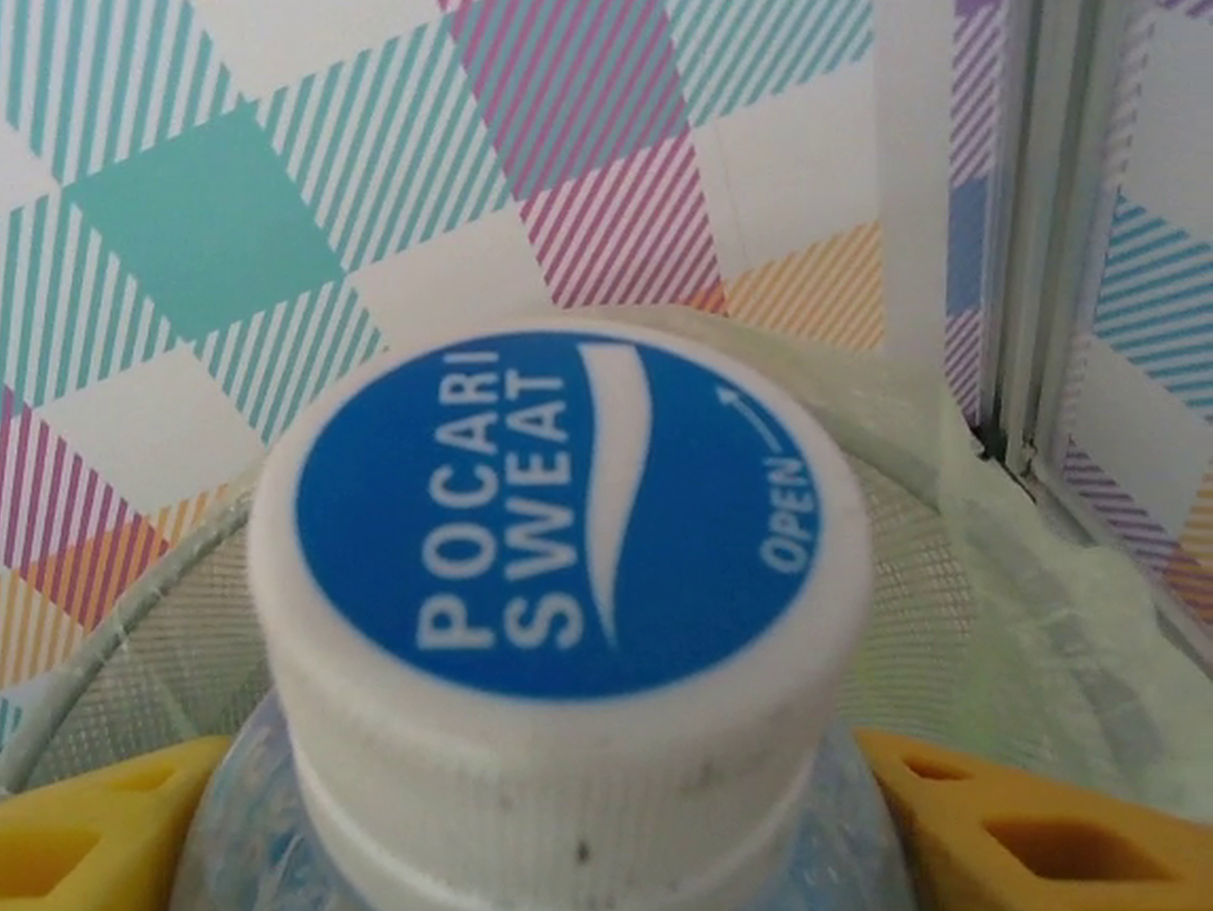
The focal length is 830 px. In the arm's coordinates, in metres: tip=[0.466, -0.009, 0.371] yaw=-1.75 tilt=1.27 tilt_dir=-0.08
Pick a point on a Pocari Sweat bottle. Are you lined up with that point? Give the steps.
Pocari Sweat bottle: at (557, 515)
Going straight down, the gripper lands at: (539, 780)
Gap right in the image ~ 0.016 m
Gap up in the image ~ -0.004 m
Image right, in the arm's axes = (cos(yaw), sin(yaw)) = (cos(-1.75), sin(-1.75)) = (-0.178, -0.984)
Image up, in the arm's axes = (-sin(yaw), cos(yaw)) = (0.984, -0.178)
Move = gap right * image right + gap up * image up = 0.016 * (-0.178, -0.984) + (-0.004) * (0.984, -0.178) = (-0.007, -0.015) m
Target = tip + move = (0.466, -0.009) + (-0.007, -0.015) = (0.459, -0.024) m
Length of the move = sqrt((-0.007)**2 + (-0.015)**2) = 0.017 m
Lined up (within 0.02 m)? 0.017 < 0.02, so yes
